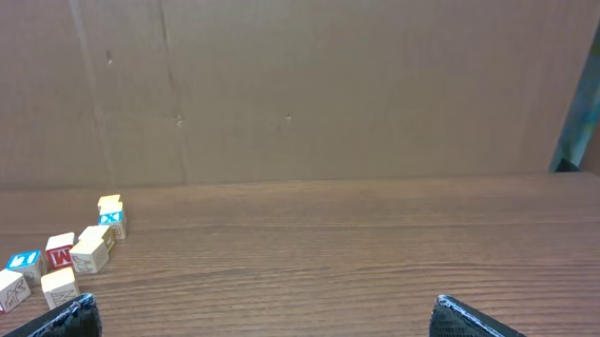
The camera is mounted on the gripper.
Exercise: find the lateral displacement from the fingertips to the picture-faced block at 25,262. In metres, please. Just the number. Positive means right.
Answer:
-0.274
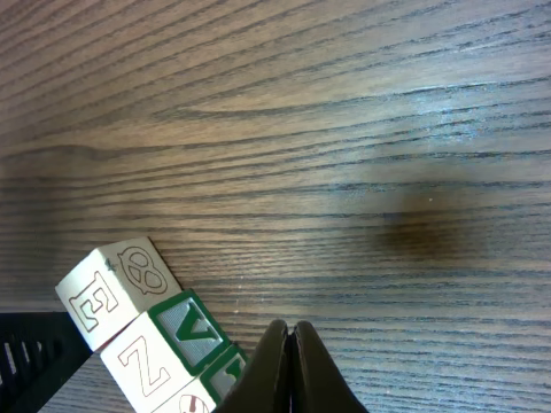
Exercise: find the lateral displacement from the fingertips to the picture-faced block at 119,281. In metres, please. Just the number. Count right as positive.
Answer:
-0.062
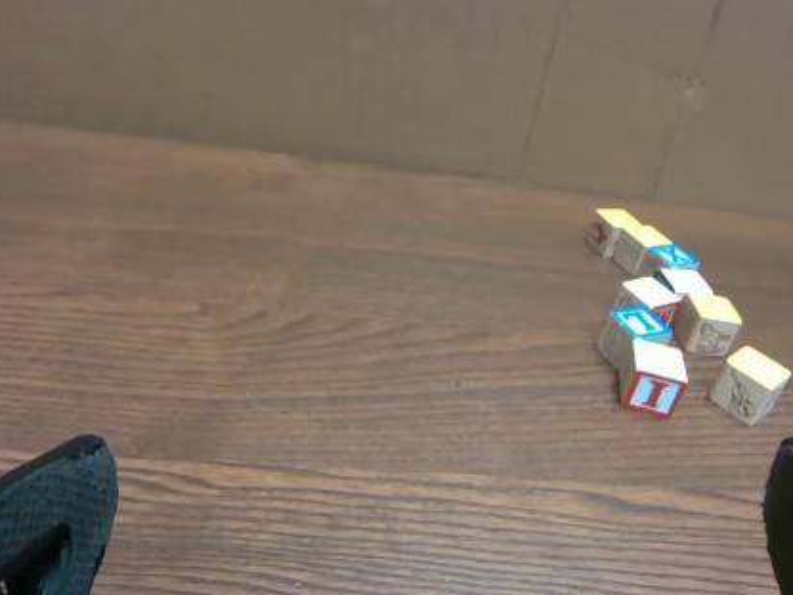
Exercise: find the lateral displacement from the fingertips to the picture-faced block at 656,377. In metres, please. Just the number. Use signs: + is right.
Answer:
0.127
